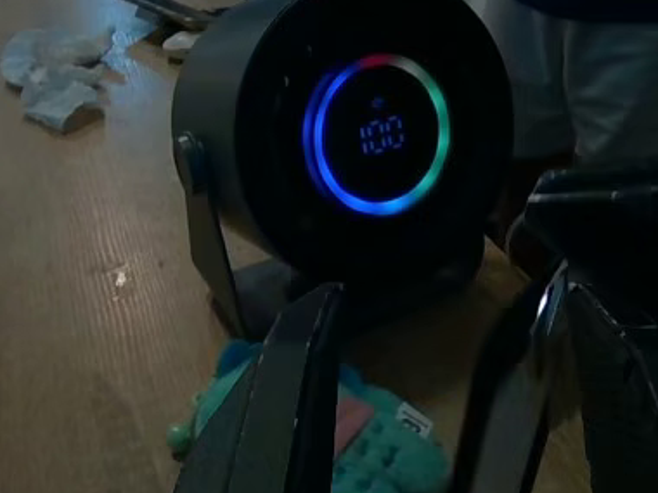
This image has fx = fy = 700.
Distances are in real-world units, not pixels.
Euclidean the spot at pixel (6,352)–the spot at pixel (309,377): 0.325 metres.
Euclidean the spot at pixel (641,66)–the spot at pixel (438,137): 0.654 metres.
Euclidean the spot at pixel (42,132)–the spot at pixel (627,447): 0.555 metres.
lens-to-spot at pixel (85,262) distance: 0.423 metres.
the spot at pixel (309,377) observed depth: 0.085 metres.
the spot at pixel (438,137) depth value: 0.333 metres.
